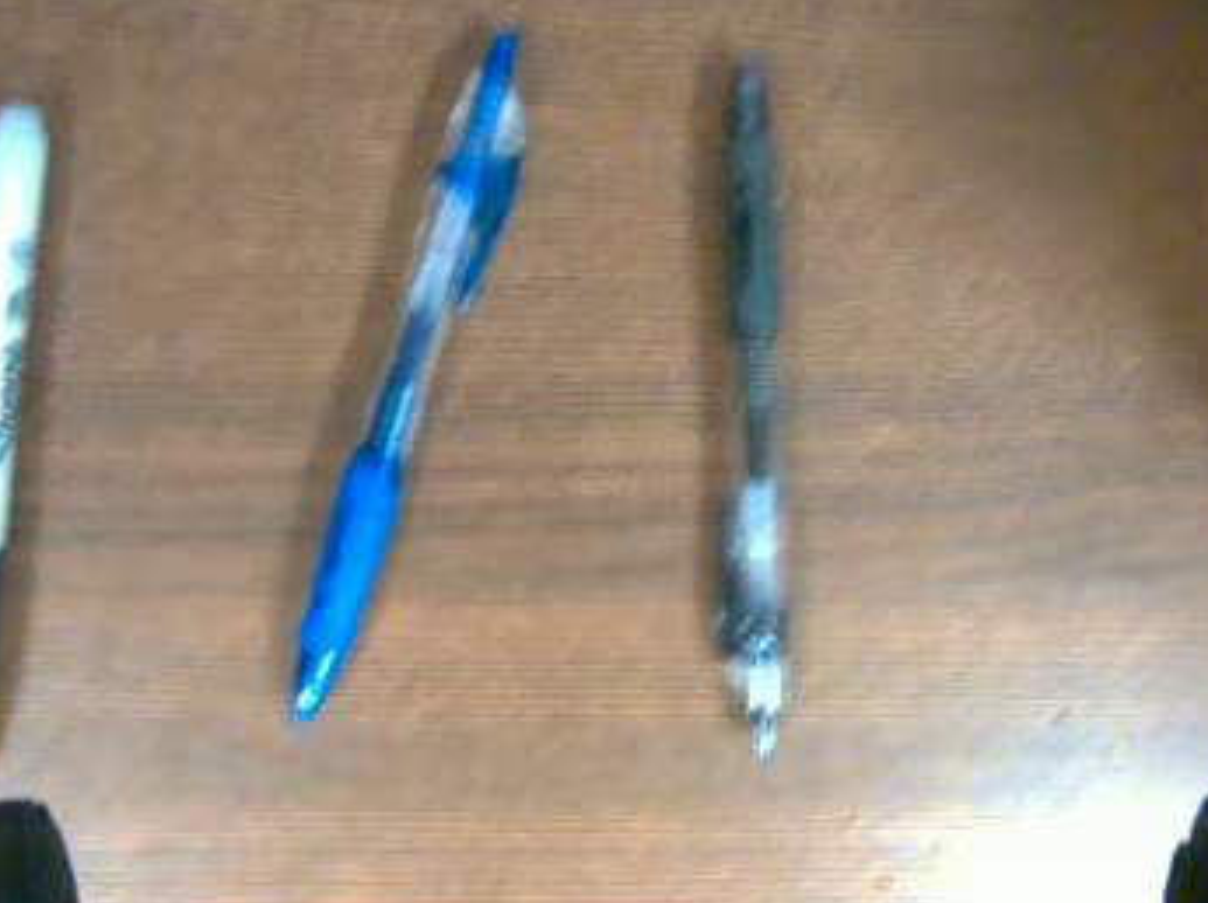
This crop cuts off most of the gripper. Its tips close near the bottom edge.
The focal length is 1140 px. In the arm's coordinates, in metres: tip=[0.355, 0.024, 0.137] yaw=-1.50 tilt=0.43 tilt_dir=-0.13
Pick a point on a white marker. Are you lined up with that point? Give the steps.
White marker: at (12, 173)
Spot straight below the gripper: (571, 592)
Offset right in the picture ≈ -0.109 m
Offset up in the picture ≈ 0.082 m
Picture right, in the arm's axes = (cos(yaw), sin(yaw)) = (cos(-1.50), sin(-1.50)) = (0.071, -0.997)
Picture up, in the arm's axes = (-sin(yaw), cos(yaw)) = (0.997, 0.071)
Move = offset right × picture right + offset up × picture up = -0.109 × (0.071, -0.997) + 0.082 × (0.997, 0.071) = (0.074, 0.114) m
Target = tip + move = (0.355, 0.024) + (0.074, 0.114) = (0.429, 0.138) m
Distance to move = √(0.074² + 0.114²) = 0.136 m
Lined up (within 0.02 m)? 0.136 ≥ 0.02, so no
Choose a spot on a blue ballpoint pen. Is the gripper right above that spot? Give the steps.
Blue ballpoint pen: at (477, 180)
Spot straight below the gripper: (571, 592)
Offset right in the picture ≈ -0.020 m
Offset up in the picture ≈ 0.084 m
Picture right, in the arm's axes = (cos(yaw), sin(yaw)) = (cos(-1.50), sin(-1.50)) = (0.071, -0.997)
Picture up, in the arm's axes = (-sin(yaw), cos(yaw)) = (0.997, 0.071)
Move = offset right × picture right + offset up × picture up = -0.020 × (0.071, -0.997) + 0.084 × (0.997, 0.071) = (0.082, 0.026) m
Target = tip + move = (0.355, 0.024) + (0.082, 0.026) = (0.437, 0.050) m
Distance to move = √(0.082² + 0.026²) = 0.086 m
Lined up (within 0.02 m)? 0.086 ≥ 0.02, so no
